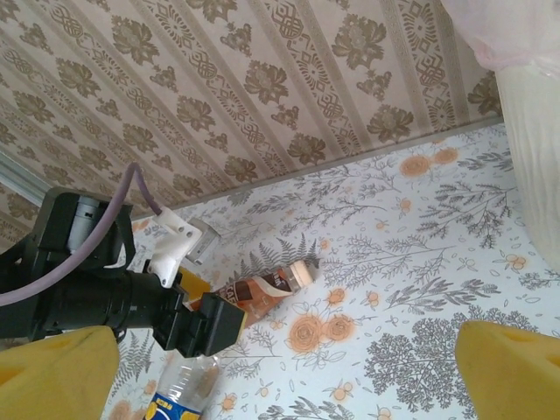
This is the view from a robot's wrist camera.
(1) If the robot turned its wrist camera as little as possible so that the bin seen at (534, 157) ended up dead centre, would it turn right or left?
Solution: right
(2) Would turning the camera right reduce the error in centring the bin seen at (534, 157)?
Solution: yes
